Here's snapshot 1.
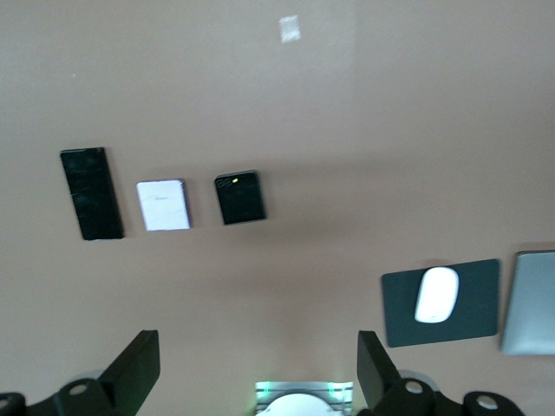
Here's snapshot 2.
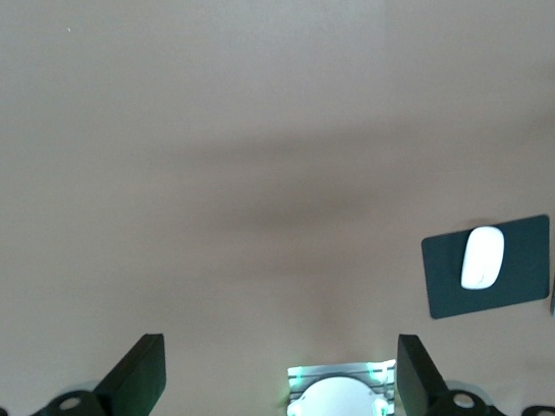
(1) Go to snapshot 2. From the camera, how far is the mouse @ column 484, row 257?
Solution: Approximately 62.0 centimeters
